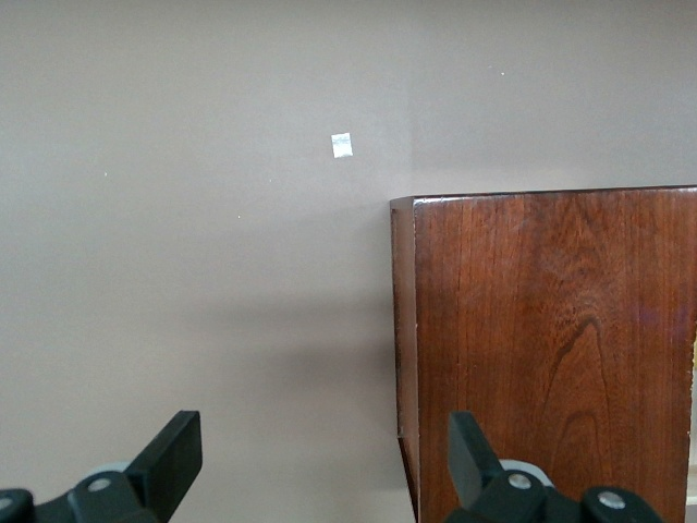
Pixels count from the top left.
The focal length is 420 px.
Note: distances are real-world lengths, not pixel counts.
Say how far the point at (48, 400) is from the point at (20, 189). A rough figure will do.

About 12 inches.

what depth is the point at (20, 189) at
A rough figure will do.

About 22 inches.

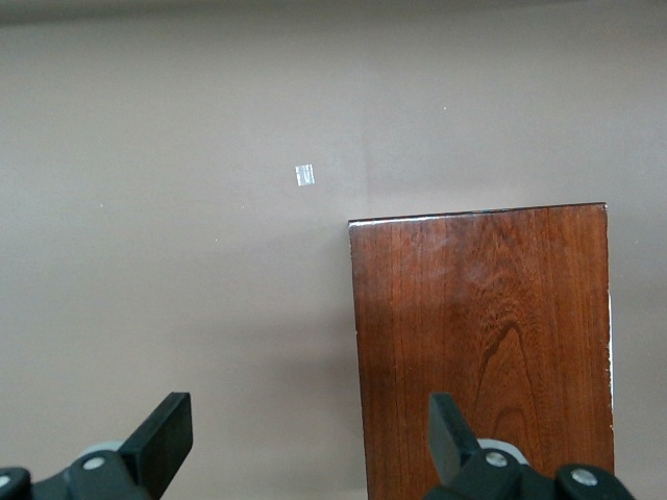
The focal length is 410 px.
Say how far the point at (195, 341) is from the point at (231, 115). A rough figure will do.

About 14 inches.

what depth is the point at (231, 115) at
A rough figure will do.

About 23 inches.

